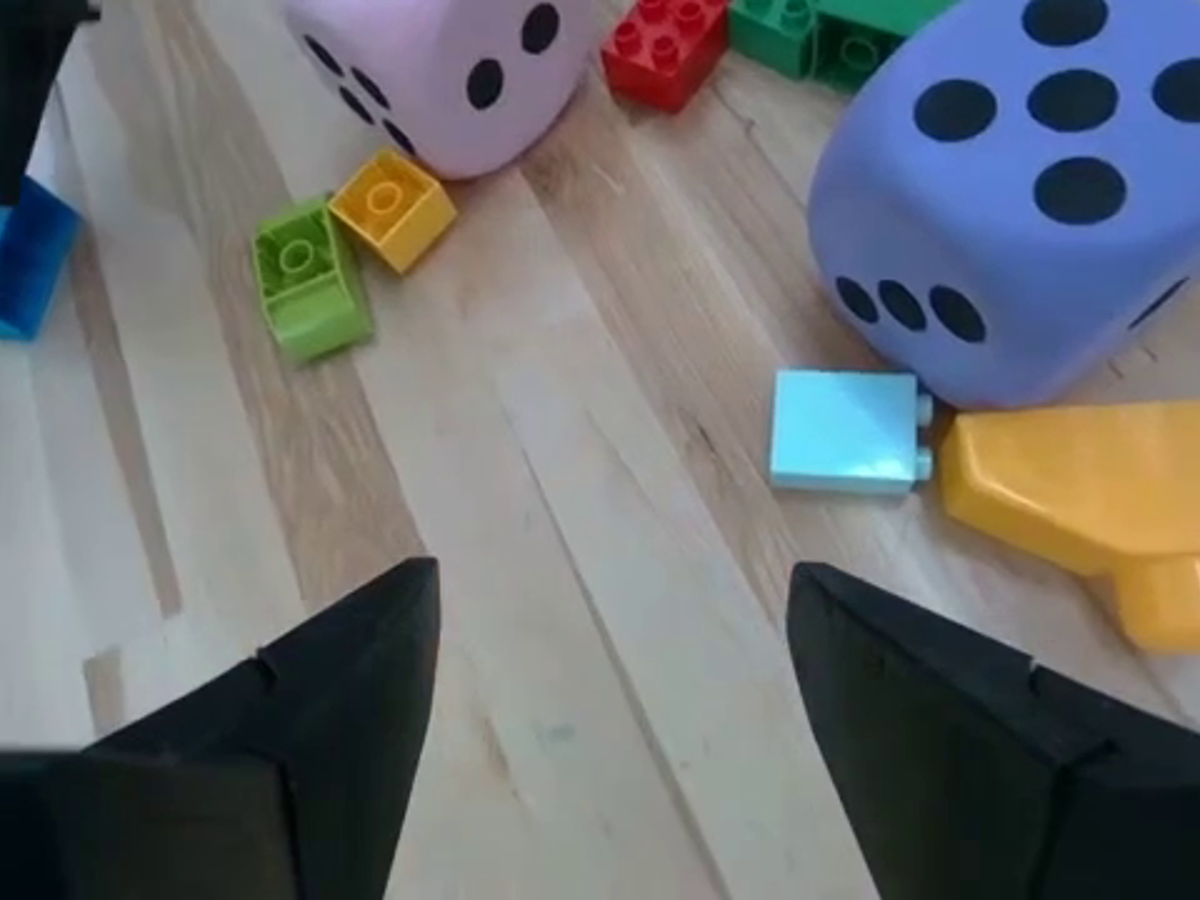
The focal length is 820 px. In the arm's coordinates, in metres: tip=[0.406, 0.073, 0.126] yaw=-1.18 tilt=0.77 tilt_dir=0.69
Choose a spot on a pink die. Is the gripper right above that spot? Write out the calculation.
Pink die: pixel (453, 71)
Where the gripper would land: (712, 685)
Gap right in the picture ≈ -0.064 m
Gap up in the picture ≈ 0.184 m
Picture right, in the arm's axes = (cos(yaw), sin(yaw)) = (cos(-1.18), sin(-1.18)) = (0.381, -0.925)
Picture up, in the arm's axes = (-sin(yaw), cos(yaw)) = (0.925, 0.381)
Move = gap right · picture right + gap up · picture up = -0.064 · (0.381, -0.925) + 0.184 · (0.925, 0.381) = (0.146, 0.129) m
Target = tip + move = (0.406, 0.073) + (0.146, 0.129) = (0.552, 0.202) m
Distance to move = √(0.146² + 0.129²) = 0.195 m
Lined up (within 0.02 m)? 0.195 ≥ 0.02, so no
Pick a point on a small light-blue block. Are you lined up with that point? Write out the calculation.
Small light-blue block: pixel (848, 413)
Where the gripper would land: (712, 685)
Gap right in the picture ≈ 0.044 m
Gap up in the picture ≈ 0.072 m
Picture right, in the arm's axes = (cos(yaw), sin(yaw)) = (cos(-1.18), sin(-1.18)) = (0.381, -0.925)
Picture up, in the arm's axes = (-sin(yaw), cos(yaw)) = (0.925, 0.381)
Move = gap right · picture right + gap up · picture up = 0.044 · (0.381, -0.925) + 0.072 · (0.925, 0.381) = (0.083, -0.013) m
Target = tip + move = (0.406, 0.073) + (0.083, -0.013) = (0.489, 0.060) m
Distance to move = √(0.083² + (-0.013)²) = 0.084 m
Lined up (within 0.02 m)? 0.084 ≥ 0.02, so no
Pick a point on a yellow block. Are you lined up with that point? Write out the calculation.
Yellow block: pixel (1121, 488)
Where the gripper would land: (712, 685)
Gap right in the picture ≈ 0.101 m
Gap up in the picture ≈ 0.041 m
Picture right, in the arm's axes = (cos(yaw), sin(yaw)) = (cos(-1.18), sin(-1.18)) = (0.381, -0.925)
Picture up, in the arm's axes = (-sin(yaw), cos(yaw)) = (0.925, 0.381)
Move = gap right · picture right + gap up · picture up = 0.101 · (0.381, -0.925) + 0.041 · (0.925, 0.381) = (0.076, -0.078) m
Target = tip + move = (0.406, 0.073) + (0.076, -0.078) = (0.482, -0.005) m
Distance to move = √(0.076² + (-0.078)²) = 0.109 m
Lined up (within 0.02 m)? 0.109 ≥ 0.02, so no
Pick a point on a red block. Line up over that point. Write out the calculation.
Red block: pixel (666, 48)
Where the gripper would land: (712, 685)
Gap right in the picture ≈ 0.001 m
Gap up in the picture ≈ 0.214 m
Picture right, in the arm's axes = (cos(yaw), sin(yaw)) = (cos(-1.18), sin(-1.18)) = (0.381, -0.925)
Picture up, in the arm's axes = (-sin(yaw), cos(yaw)) = (0.925, 0.381)
Move = gap right · picture right + gap up · picture up = 0.001 · (0.381, -0.925) + 0.214 · (0.925, 0.381) = (0.198, 0.081) m
Target = tip + move = (0.406, 0.073) + (0.198, 0.081) = (0.604, 0.154) m
Distance to move = √(0.198² + 0.081²) = 0.214 m
Lined up before the move (within 0.02 m)? 0.214 ≥ 0.02, so no
